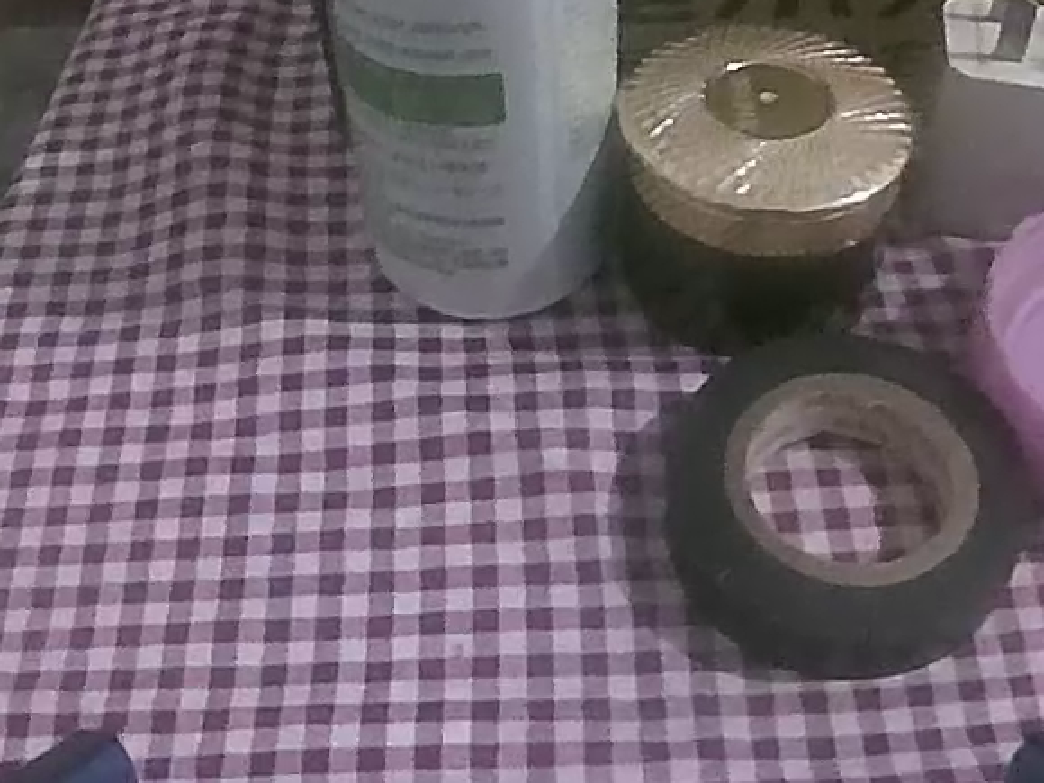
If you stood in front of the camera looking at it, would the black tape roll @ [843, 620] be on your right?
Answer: no
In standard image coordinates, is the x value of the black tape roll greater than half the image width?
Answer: yes
